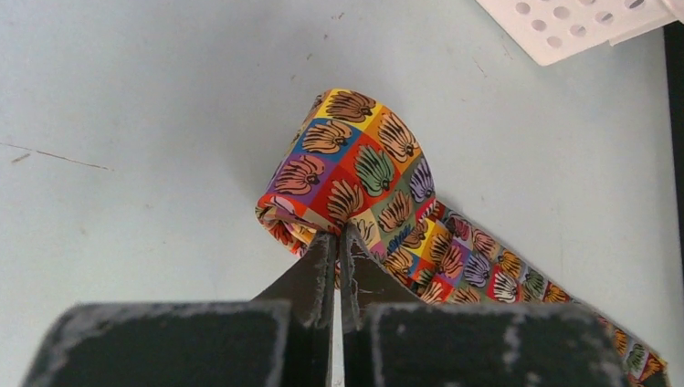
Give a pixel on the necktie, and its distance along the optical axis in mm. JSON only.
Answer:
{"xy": [356, 162], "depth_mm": 138}

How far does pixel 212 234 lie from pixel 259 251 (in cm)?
2.2

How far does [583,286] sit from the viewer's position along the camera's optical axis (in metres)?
0.26

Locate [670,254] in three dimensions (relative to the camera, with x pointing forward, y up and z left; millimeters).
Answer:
(299, -47, -254)

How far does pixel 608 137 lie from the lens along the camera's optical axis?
28.5cm

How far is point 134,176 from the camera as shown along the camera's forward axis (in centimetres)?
16.1

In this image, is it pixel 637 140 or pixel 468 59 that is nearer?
pixel 468 59

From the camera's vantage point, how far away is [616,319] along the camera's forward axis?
0.877 feet

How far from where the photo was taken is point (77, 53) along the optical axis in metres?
0.16

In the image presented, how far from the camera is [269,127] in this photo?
18.6 centimetres

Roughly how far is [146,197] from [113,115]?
0.119 ft

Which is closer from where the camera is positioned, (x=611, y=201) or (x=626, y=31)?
(x=626, y=31)

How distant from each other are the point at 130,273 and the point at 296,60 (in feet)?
0.40

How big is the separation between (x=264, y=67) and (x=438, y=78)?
10.3 centimetres

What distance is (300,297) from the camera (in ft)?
0.27

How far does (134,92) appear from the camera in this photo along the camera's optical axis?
0.16 m

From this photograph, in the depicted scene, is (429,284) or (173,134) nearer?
(173,134)

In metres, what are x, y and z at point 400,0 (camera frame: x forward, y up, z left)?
(0.224, 0.112, -0.034)
